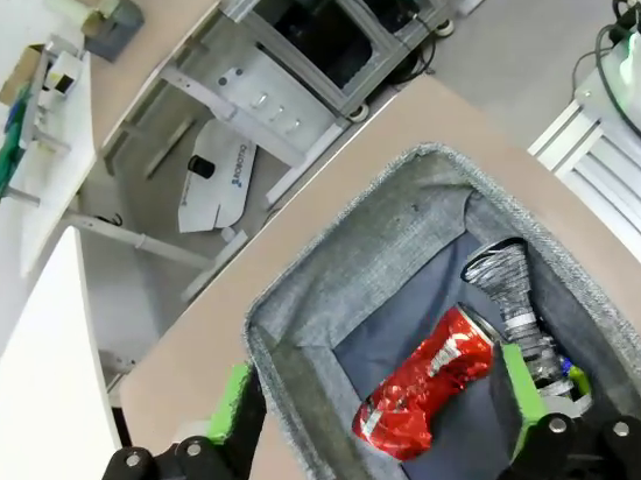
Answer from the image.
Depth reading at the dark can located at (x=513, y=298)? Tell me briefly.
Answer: It's roughly 274 mm from the lens.
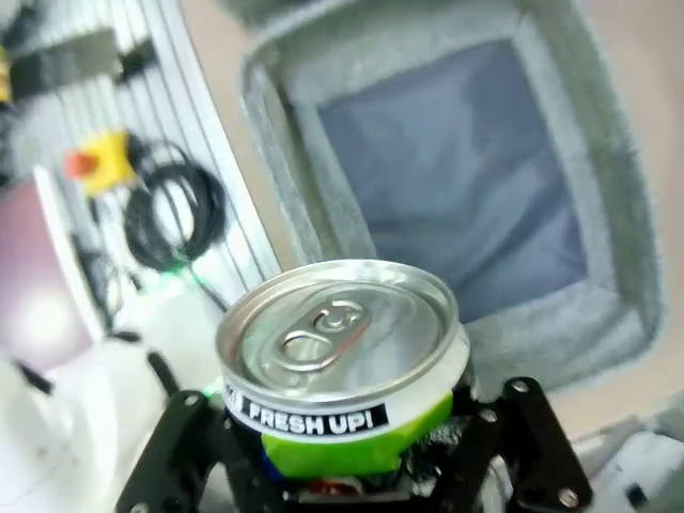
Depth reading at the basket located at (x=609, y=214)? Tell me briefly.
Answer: It's roughly 249 mm from the lens.
